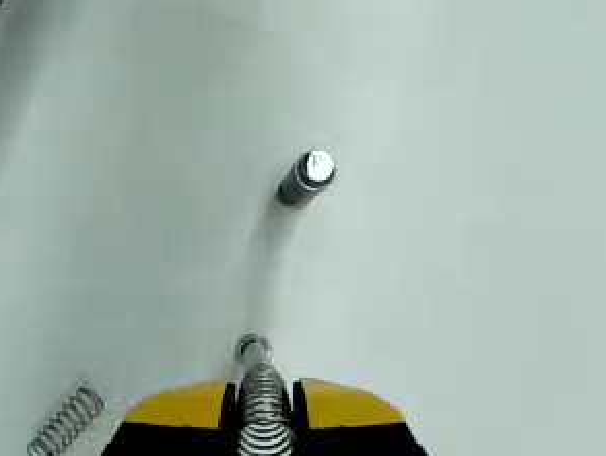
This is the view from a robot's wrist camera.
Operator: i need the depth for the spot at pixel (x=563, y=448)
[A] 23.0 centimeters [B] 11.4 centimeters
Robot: [A]
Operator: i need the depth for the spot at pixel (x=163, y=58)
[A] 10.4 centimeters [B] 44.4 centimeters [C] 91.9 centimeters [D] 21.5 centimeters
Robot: [D]
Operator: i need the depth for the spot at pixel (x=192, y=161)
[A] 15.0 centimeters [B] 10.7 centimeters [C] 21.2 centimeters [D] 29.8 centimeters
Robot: [C]
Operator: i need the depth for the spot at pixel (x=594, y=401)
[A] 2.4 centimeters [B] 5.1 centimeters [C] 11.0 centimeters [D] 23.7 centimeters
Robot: [D]
